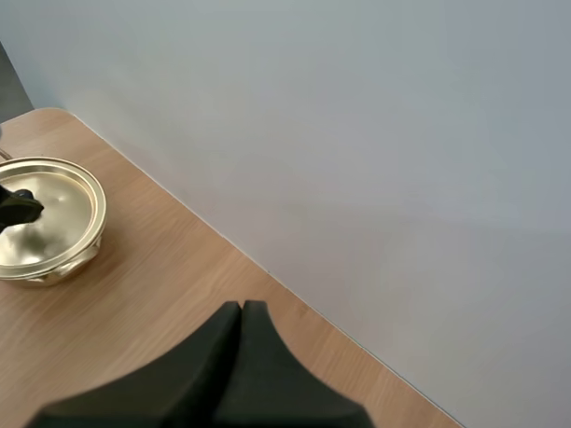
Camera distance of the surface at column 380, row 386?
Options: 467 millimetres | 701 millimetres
467 millimetres
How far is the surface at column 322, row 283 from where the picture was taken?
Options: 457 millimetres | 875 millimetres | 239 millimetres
457 millimetres
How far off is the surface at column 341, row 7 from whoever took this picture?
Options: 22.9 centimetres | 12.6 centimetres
22.9 centimetres
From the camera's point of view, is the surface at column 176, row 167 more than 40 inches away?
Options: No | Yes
No
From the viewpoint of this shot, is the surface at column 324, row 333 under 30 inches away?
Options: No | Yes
Yes
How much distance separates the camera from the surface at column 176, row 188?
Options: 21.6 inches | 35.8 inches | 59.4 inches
21.6 inches
